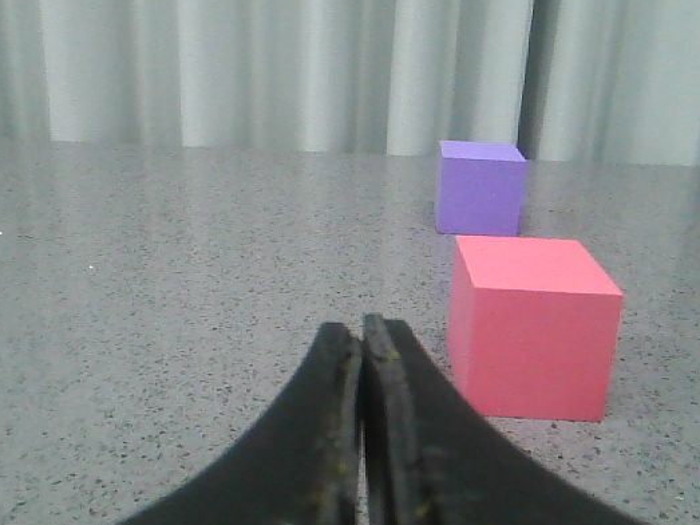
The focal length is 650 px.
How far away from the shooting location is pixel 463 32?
0.71 meters

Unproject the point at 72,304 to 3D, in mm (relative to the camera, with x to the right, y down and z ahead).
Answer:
(-154, 23, 373)

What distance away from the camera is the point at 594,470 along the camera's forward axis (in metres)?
0.26

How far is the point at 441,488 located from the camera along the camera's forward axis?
0.07 meters

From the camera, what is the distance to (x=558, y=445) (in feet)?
0.90

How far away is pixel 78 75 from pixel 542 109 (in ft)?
1.69

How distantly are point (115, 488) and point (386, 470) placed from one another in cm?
18.5

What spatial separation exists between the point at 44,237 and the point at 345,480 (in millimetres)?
447

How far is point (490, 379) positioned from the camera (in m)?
0.28

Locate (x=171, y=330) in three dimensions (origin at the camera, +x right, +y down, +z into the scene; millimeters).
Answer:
(-93, 35, 350)

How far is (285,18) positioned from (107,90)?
215 mm

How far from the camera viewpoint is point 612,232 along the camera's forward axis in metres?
0.52

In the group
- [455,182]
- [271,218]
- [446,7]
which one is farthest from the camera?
[446,7]

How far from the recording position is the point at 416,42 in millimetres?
689

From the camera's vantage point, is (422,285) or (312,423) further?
(422,285)

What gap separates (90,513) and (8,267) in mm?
238

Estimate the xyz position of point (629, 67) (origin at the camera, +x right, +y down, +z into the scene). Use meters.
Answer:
(0.315, -0.219, 0.725)

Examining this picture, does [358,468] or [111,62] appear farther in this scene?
[111,62]

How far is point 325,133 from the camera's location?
28.87 inches

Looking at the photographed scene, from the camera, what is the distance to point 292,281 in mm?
411

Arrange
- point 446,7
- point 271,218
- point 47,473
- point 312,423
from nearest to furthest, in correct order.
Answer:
point 312,423
point 47,473
point 271,218
point 446,7

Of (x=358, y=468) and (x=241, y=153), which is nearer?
(x=358, y=468)
